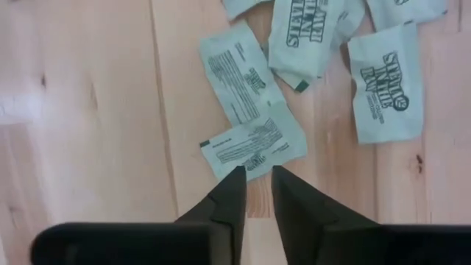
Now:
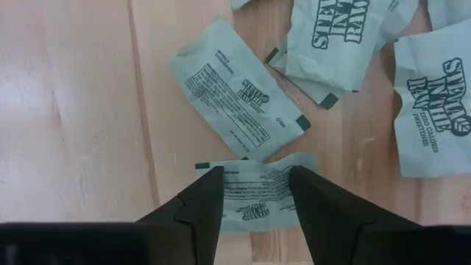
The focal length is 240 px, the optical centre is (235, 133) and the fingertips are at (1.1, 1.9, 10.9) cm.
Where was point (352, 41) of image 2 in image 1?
[316, 41]
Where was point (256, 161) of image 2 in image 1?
[244, 125]
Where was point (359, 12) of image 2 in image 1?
[319, 20]
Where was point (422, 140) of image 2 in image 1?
[372, 114]
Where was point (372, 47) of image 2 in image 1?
[329, 45]
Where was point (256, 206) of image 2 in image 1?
[254, 158]
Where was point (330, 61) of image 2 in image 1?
[300, 56]
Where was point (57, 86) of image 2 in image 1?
[94, 79]
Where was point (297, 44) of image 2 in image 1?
[276, 44]
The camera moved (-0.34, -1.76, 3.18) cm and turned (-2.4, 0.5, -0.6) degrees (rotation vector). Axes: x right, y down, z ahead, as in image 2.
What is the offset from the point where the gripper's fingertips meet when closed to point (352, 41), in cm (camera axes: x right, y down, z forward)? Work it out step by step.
Same point in image 1: (316, 41)
Lens distortion: small
With the camera's turn undone = (316, 41) rotated by (2.4, -0.5, 0.6) degrees = (316, 30)
Parallax in x = 316 - 352 = -36 px
Pixels from centre = 316 - 235 = 81 px
Depth = (focal length × move right - pixels from centre × move ahead) / parallax = (240 × (-0.34) - 81 × 3.18) / (-36) = (-81.6 - 257.58) / (-36) = -339.18 / (-36) = 9.4 cm
Right of the camera = (x - centre x) × depth / focal length = (352 - 235) × 9.4 / 240 = 4.6 cm
Down from the camera = (y - centre y) × depth / focal length = (41 - 133) × 9.4 / 240 = -3.6 cm
From the fingertips = (right, down, depth) - fingertips = (4.6, -3.6, 9.4) - (1.1, 1.9, 10.9) = (3.5, -5.5, -1.5) cm
Between the fingers? no
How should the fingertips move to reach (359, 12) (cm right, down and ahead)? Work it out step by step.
Same point in image 1: (319, 20)
Lens distortion: small
With the camera's turn undone = (319, 20) rotated by (2.4, -0.5, 0.6) degrees = (320, 9)
Parallax in x = 320 - 359 = -39 px
Pixels from centre = 320 - 235 = 85 px
Depth = (focal length × move right - pixels from centre × move ahead) / parallax = (240 × (-0.34) - 85 × 3.18) / (-39) = (-81.6 - 270.3) / (-39) = -351.9 / (-39) = 9.0 cm
Right of the camera = (x - centre x) × depth / focal length = (359 - 235) × 9.0 / 240 = 4.7 cm
Down from the camera = (y - centre y) × depth / focal length = (12 - 133) × 9.0 / 240 = -4.5 cm
From the fingertips = (right, down, depth) - fingertips = (4.7, -4.5, 9.0) - (1.1, 1.9, 10.9) = (3.6, -6.4, -1.9) cm
Between the fingers? no
